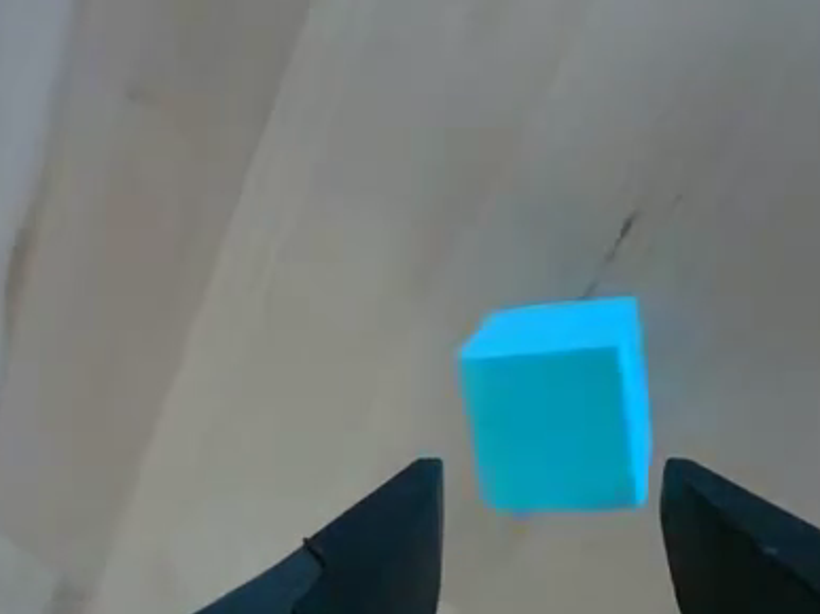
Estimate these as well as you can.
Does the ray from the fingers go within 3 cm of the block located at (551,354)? Yep.
